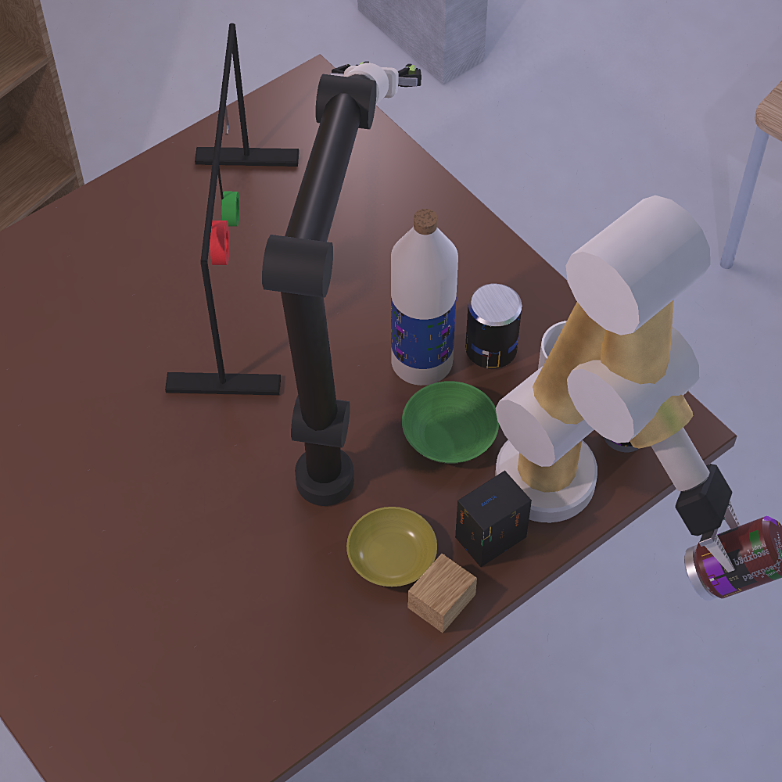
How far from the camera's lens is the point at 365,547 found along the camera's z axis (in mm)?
2085

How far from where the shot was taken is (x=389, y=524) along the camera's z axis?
2100 mm

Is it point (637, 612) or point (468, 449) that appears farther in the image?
point (637, 612)

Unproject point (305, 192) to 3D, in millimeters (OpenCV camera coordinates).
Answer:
(-95, -219, 1753)

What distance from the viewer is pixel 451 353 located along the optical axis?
2218mm

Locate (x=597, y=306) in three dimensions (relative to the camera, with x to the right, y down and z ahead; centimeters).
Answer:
(21.7, -8.9, 167.4)

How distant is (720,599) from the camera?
299.5 centimetres

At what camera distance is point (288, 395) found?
2.23 meters

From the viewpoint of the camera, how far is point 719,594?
186.7 cm

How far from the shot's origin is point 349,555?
6.740 feet

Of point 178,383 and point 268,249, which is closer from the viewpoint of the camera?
point 268,249

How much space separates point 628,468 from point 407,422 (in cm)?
30.7

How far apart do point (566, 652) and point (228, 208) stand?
119.0 centimetres

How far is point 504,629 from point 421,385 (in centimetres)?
87.2

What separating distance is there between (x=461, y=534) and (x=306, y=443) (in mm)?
235

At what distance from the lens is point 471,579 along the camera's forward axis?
2.01 m

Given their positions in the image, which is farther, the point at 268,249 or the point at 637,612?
the point at 637,612

